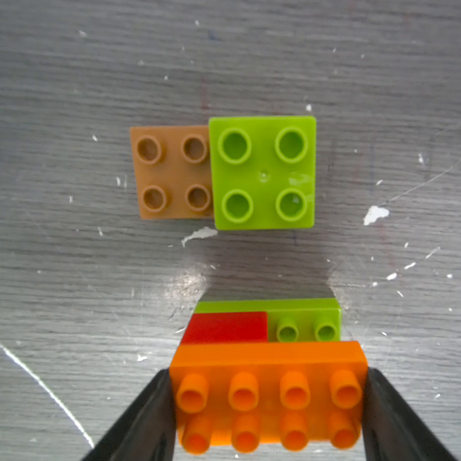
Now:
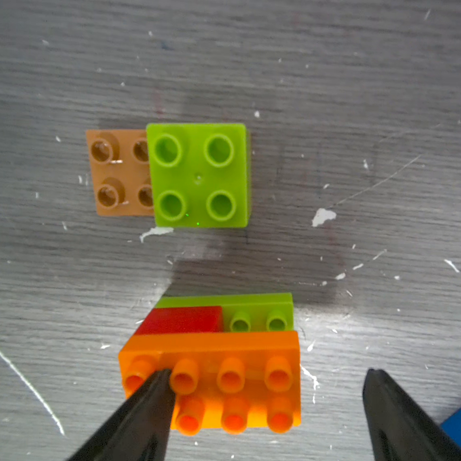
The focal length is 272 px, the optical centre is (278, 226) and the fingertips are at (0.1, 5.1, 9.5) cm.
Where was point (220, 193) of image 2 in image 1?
[291, 191]
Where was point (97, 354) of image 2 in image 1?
[133, 366]
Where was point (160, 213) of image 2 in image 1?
[224, 215]
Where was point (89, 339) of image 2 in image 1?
[124, 351]
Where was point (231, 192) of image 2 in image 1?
[302, 190]
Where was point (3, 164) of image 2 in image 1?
[34, 167]
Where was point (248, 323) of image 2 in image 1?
[296, 330]
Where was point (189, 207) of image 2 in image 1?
[256, 207]
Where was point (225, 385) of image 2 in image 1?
[288, 402]
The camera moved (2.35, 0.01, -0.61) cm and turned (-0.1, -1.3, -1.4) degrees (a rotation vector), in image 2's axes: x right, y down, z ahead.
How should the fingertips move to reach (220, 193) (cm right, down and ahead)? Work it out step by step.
Match in image 1: (291, 191)
Lens distortion: small
Without the rotation = (291, 191) rotated by (0.1, 1.3, 1.4) degrees = (298, 191)
Shift in x = 298 − 220 = 78 px
Pixels from centre = 298 − 278 = 20 px
Depth = (focal length × move right − pixels from centre × move ahead) / shift = (272 × 2.35 − 20 × (-0.61)) / 78 = (639.2 − (-12.2)) / 78 = 651.4 / 78 = 8.4 cm
Right of the camera = (x − centre x) × depth / focal length = (220 − 278) × 8.4 / 272 = -1.8 cm
Down from the camera = (y − centre y) × depth / focal length = (193 − 226) × 8.4 / 272 = -1.0 cm
Offset = (right, down, depth) − fingertips = (-1.8, -1.0, 8.4) − (0.1, 5.1, 9.5) = (-1.9, -6.1, -1.1) cm
Would the fingertips close on that exact spot? no
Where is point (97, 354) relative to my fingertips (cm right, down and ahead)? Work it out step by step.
Match in image 1: (133, 366)
Lens distortion: small
Without the rotation = (133, 366) rotated by (0.1, 1.3, 1.4) degrees = (138, 360)
Shift in x = 138 − 97 = 41 px
Pixels from centre = 138 − 278 = -140 px
Depth = (focal length × move right − pixels from centre × move ahead) / shift = (272 × 2.35 − (-140) × (-0.61)) / 41 = (639.2 − 85.4) / 41 = 553.8 / 41 = 13.5 cm
Right of the camera ≈ -9.0 cm
Down from the camera ≈ 5.9 cm
Offset = (right, down, depth) − fingertips = (-9.0, 5.9, 13.5) − (0.1, 5.1, 9.5) = (-9.1, 0.8, 4.0) cm
Would the fingertips close on that exact spot? no
